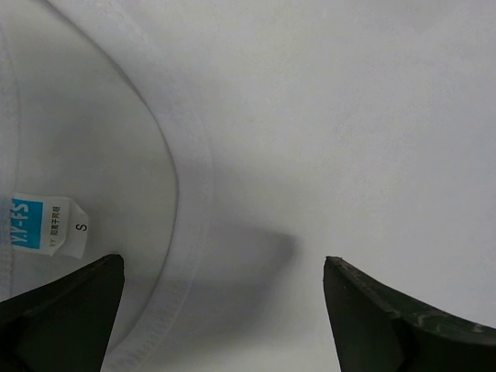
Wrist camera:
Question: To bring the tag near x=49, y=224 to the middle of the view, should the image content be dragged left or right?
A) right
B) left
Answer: A

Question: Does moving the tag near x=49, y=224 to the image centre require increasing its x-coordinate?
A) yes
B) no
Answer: A

